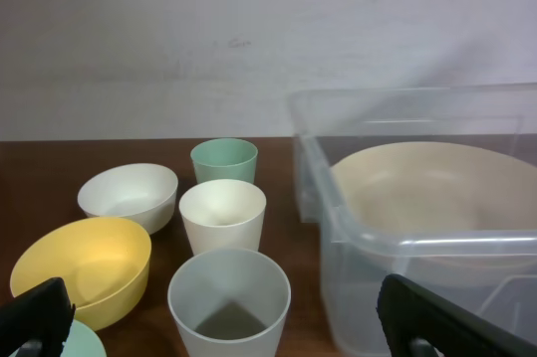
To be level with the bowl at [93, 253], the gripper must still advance 0.202 meters.
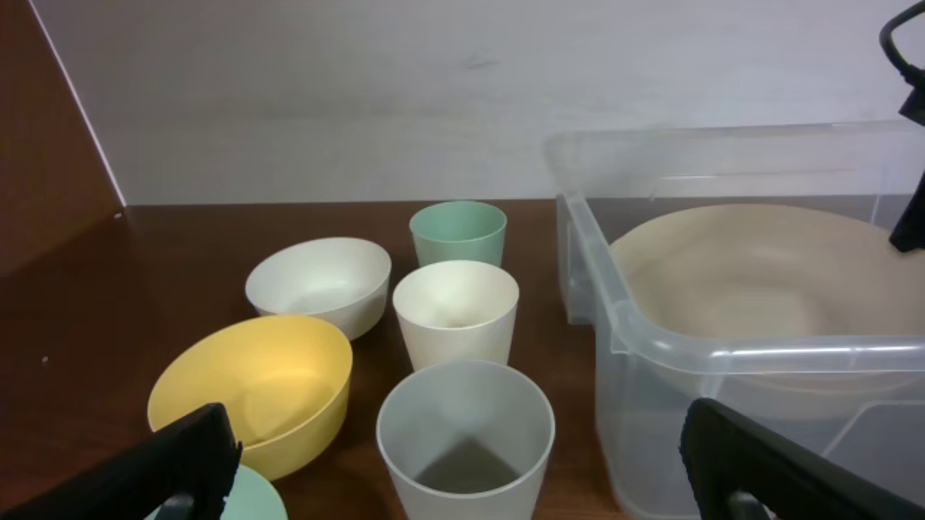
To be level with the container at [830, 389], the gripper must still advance 0.070 meters.
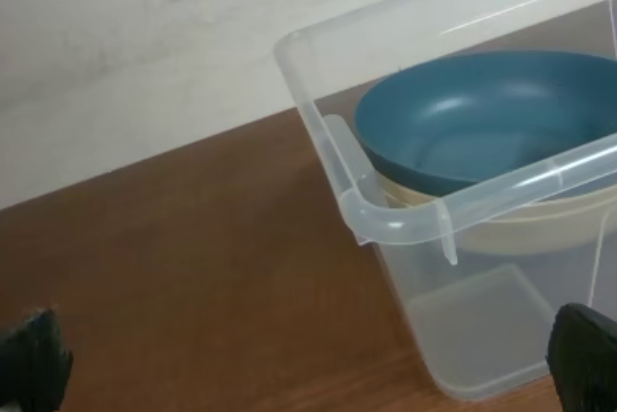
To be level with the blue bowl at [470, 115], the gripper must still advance 0.320 meters.
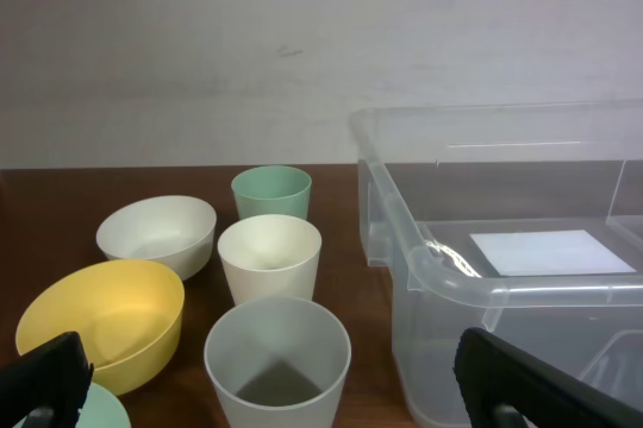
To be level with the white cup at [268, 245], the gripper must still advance 0.215 meters.
